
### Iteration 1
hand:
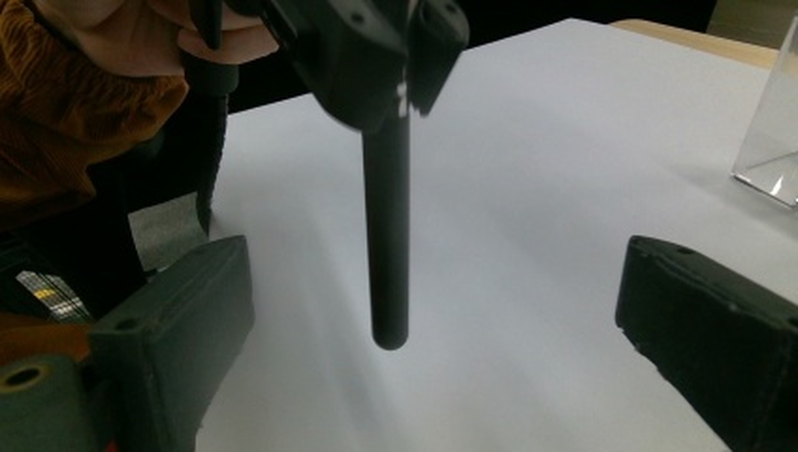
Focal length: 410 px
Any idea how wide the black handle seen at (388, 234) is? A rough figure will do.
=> 0.01 meters

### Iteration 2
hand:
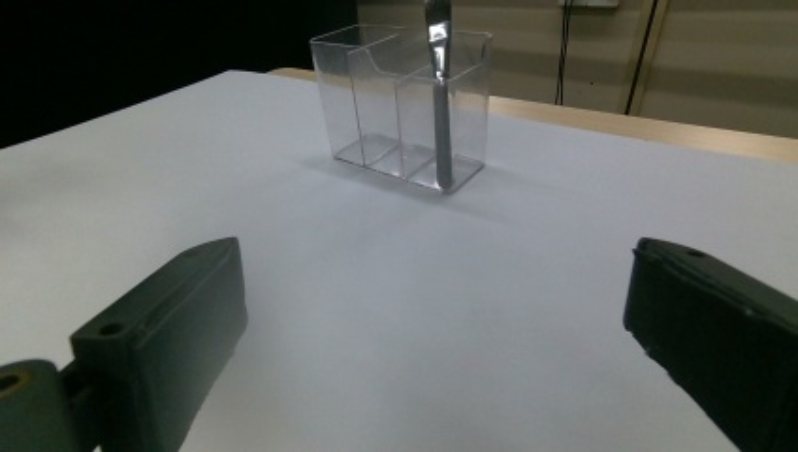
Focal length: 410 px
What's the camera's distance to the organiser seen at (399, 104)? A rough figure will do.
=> 0.28 meters
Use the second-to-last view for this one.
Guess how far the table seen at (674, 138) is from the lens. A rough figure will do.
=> 0.31 meters
